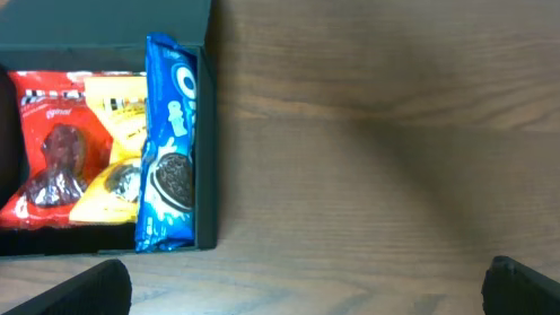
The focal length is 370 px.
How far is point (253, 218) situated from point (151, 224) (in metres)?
0.12

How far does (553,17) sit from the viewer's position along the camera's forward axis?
442 millimetres

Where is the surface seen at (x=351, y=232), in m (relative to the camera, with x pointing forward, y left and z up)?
(0.377, -0.075, -0.077)

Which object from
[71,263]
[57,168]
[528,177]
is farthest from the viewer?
[528,177]

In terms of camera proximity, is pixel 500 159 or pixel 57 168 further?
pixel 500 159

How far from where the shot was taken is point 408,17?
1.437 ft

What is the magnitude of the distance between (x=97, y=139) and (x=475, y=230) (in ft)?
1.30

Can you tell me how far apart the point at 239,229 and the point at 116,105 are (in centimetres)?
16.9

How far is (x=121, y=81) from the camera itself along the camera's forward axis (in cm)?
36.0

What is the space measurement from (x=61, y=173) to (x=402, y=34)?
0.39 metres

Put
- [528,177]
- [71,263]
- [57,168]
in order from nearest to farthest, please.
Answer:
[57,168] → [71,263] → [528,177]

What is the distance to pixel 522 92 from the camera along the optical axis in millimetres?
416

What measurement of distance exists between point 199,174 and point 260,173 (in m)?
0.09

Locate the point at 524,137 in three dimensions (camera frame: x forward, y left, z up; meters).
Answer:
(0.403, -0.283, 0.023)

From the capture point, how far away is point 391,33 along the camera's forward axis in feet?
1.42

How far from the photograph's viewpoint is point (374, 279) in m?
0.37

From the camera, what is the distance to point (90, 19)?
0.36 m

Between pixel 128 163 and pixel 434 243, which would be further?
pixel 434 243

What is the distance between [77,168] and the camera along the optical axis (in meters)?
0.34

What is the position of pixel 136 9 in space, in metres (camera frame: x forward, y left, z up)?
(0.373, 0.144, 0.148)

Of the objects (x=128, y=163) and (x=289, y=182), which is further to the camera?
(x=289, y=182)

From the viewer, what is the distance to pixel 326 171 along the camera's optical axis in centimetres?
39.2

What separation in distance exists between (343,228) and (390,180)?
0.07m
